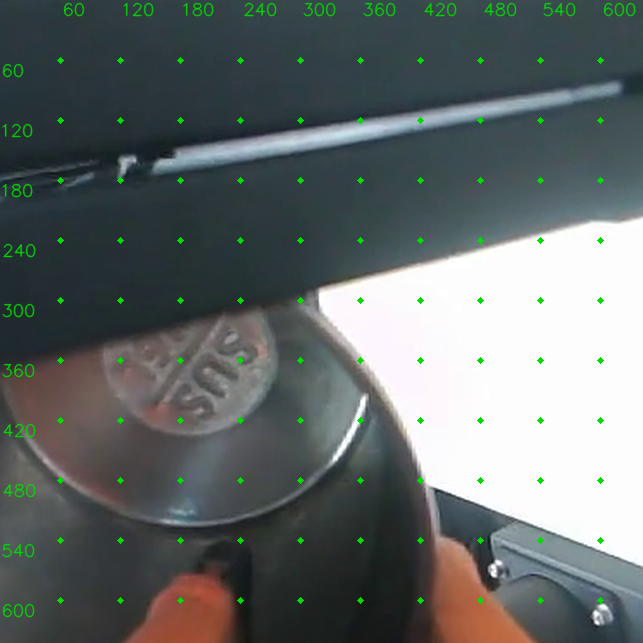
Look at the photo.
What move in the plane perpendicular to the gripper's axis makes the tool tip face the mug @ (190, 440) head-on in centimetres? I'd say 2.5 cm to the left and 0.8 cm up.
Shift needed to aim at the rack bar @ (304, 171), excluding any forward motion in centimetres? Shift 0.2 cm to the left and 6.4 cm up.
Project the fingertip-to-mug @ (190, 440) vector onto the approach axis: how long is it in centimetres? 4.0 cm or so.
